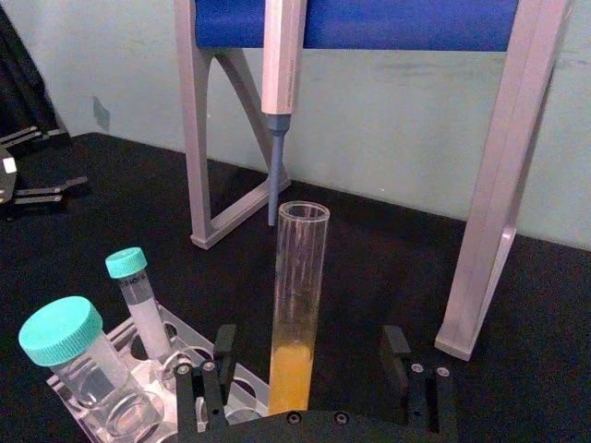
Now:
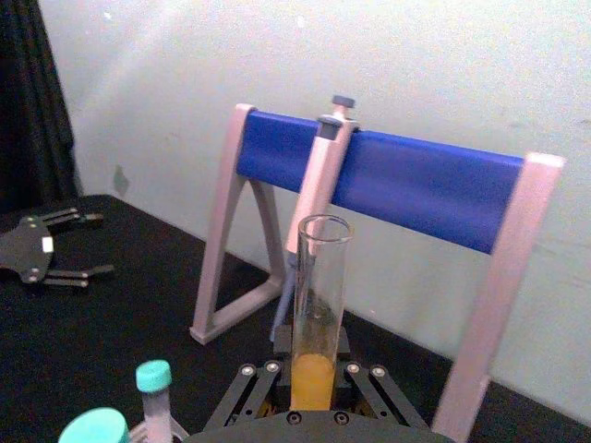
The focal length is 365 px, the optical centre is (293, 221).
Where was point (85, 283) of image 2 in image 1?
[58, 198]
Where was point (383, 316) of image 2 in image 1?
[394, 191]
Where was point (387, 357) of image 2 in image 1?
[402, 231]
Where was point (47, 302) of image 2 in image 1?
[45, 238]
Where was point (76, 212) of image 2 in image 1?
[36, 130]
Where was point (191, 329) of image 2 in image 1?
[192, 236]
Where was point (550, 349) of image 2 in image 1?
[586, 184]
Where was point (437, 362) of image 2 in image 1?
[454, 226]
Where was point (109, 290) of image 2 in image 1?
[105, 217]
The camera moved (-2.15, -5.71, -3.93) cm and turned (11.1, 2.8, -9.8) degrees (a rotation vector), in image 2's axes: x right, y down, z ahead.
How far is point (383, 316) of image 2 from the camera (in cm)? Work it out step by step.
Match in image 1: (394, 191)
Lens distortion: small
Without the rotation = (394, 191) rotated by (-11.1, -2.8, 9.8) degrees = (373, 278)
Parallax in y = 278 - 316 = -38 px
Pixels from centre = 278 - 221 = 57 px
Depth = (focal length * move down - pixels from centre * move ahead) / parallax = (365 * (-5.71) - 57 * (-3.93)) / (-38) = (-2084.15 - (-224.01)) / (-38) = -1860.14 / (-38) = 49.0 cm
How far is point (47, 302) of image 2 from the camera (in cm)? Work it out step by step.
Match in image 1: (45, 238)
Lens distortion: small
Without the rotation = (45, 238) rotated by (-11.1, -2.8, 9.8) degrees = (8, 265)
Parallax in x = 8 - 47 = -39 px
Pixels from centre = 8 - 293 = -285 px
Depth = (focal length * move right - pixels from centre * move ahead) / parallax = (365 * (-2.15) - (-285) * (-3.93)) / (-39) = (-784.75 - 1120.05) / (-39) = -1904.8 / (-39) = 48.8 cm
